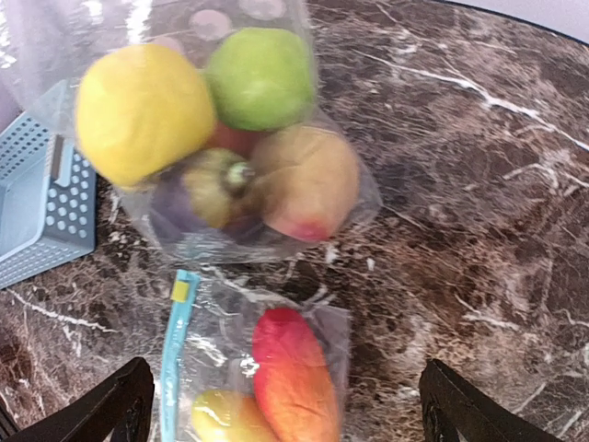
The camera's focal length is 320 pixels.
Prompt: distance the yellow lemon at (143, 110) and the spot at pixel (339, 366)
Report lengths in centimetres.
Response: 20

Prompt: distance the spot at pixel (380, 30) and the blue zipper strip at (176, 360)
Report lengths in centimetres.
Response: 37

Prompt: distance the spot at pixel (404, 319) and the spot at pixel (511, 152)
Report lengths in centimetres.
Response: 17

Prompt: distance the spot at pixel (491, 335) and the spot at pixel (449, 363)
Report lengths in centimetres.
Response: 4

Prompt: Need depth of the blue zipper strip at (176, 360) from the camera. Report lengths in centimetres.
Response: 20

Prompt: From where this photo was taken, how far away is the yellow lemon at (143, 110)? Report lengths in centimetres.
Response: 12

